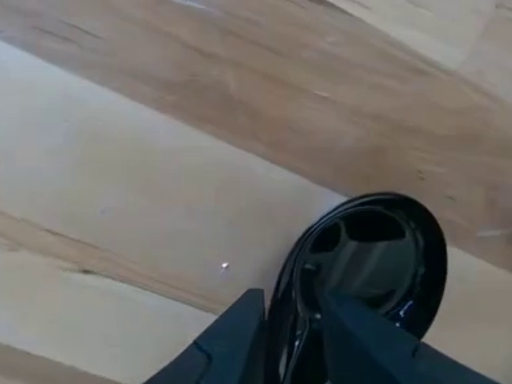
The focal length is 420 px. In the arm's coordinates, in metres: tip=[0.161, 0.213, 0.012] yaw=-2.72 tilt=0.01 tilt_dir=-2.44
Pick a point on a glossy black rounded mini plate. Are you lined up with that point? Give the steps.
Glossy black rounded mini plate: at (370, 251)
Spot straight below the gripper: (293, 278)
Gap right in the image: about 0.023 m
Gap up in the image: about 0.006 m
Image right, in the arm's axes = (cos(yaw), sin(yaw)) = (cos(-2.72), sin(-2.72)) = (-0.912, -0.409)
Image up, in the arm's axes = (-sin(yaw), cos(yaw)) = (0.409, -0.912)
Move = gap right * image right + gap up * image up = 0.023 * (-0.912, -0.409) + 0.006 * (0.409, -0.912) = (-0.019, -0.015) m
New position = tip + move = (0.161, 0.213) + (-0.019, -0.015) = (0.142, 0.198) m
Distance to move = sqrt((-0.019)^2 + (-0.015)^2) = 0.024 m
Lined up (within 0.02 m)? 0.024 >= 0.02, so no
